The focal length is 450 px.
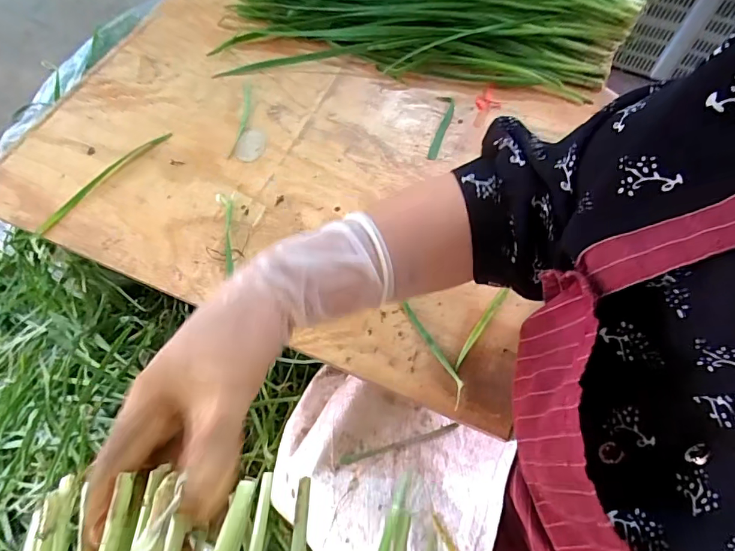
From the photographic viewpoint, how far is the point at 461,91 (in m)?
0.55

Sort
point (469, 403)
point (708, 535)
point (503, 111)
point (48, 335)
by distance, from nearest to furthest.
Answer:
point (708, 535) < point (469, 403) < point (503, 111) < point (48, 335)

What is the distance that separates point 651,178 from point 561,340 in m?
0.09

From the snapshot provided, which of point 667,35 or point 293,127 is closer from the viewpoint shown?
point 293,127

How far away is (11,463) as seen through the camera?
0.67 metres

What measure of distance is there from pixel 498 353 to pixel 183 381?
0.28m

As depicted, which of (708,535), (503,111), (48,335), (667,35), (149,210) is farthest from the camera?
(667,35)

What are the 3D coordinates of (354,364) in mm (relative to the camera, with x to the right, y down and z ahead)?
(-11, 77, 399)

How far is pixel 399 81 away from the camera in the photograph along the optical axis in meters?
0.56

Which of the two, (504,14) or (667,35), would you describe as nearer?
(504,14)

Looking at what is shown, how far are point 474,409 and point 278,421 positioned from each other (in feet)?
1.05

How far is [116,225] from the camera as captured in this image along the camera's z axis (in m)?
0.47

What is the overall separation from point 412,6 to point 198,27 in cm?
29.1

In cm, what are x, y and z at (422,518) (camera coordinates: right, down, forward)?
(4.5, 19.6, 37.9)

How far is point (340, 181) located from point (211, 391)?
12.98 inches

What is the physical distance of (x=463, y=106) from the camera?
1.757ft

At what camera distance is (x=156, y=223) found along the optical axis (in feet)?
1.54

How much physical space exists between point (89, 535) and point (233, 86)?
500mm

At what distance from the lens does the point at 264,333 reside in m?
0.23

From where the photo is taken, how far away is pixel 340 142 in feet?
1.67

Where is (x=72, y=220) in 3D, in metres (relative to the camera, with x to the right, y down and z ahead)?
(-0.307, -0.058, 0.473)

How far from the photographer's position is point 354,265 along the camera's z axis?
0.26 metres

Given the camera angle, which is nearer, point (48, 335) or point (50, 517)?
point (50, 517)
